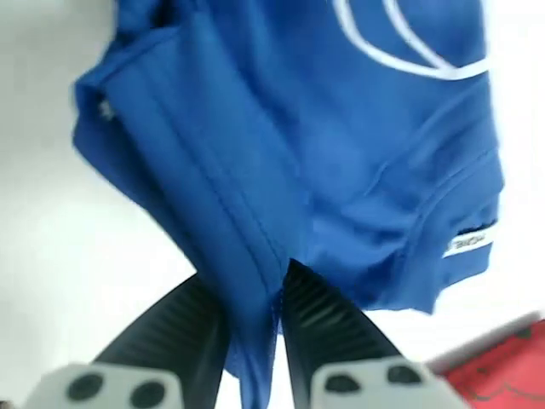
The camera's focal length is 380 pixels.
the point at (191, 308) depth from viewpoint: 100 millimeters
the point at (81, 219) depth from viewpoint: 169 millimeters
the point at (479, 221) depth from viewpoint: 170 millimeters
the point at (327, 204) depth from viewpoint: 165 millimeters
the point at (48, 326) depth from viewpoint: 184 millimeters
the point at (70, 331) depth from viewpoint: 186 millimeters
